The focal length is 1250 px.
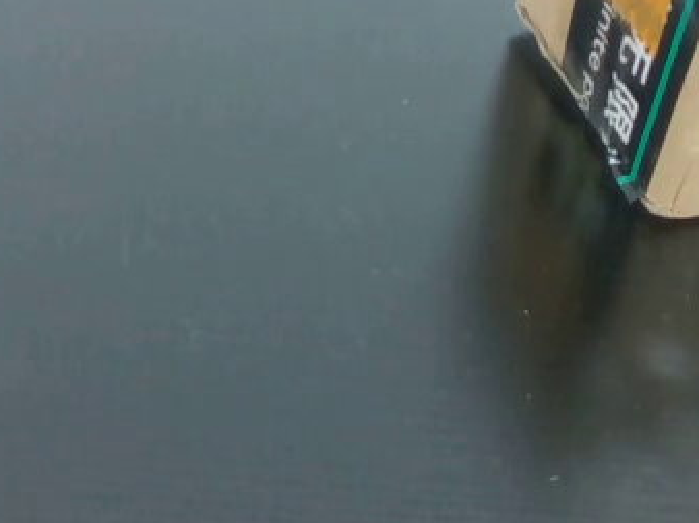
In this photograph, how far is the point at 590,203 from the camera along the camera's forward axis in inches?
13.82

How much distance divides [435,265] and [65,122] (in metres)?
0.11

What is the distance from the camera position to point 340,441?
279 mm

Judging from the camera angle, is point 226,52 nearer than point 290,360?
No

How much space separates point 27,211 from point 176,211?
38 mm

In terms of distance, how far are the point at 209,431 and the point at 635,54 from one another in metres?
0.15

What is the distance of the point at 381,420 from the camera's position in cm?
28.4

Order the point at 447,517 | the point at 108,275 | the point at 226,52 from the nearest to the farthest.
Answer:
1. the point at 447,517
2. the point at 108,275
3. the point at 226,52

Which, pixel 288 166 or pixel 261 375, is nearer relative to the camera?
pixel 261 375

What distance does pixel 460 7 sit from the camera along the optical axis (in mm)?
422

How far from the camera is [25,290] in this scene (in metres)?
0.30

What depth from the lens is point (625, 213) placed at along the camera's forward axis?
0.35 metres

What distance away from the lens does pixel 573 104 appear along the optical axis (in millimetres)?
386

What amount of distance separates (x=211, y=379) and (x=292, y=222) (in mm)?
60

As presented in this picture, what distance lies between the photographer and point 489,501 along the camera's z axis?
271 mm

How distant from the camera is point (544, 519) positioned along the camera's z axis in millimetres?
269

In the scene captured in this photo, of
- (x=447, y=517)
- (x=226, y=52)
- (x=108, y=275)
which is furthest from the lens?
(x=226, y=52)

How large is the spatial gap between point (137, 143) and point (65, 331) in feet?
0.24

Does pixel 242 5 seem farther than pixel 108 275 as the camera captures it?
Yes

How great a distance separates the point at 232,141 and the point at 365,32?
75 mm

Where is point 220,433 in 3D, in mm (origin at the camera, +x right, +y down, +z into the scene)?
(-28, 38, 276)

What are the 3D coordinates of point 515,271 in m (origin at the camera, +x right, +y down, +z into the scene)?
(0.043, 0.003, 0.326)

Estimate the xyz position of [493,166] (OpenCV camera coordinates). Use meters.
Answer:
(0.041, -0.027, 0.358)
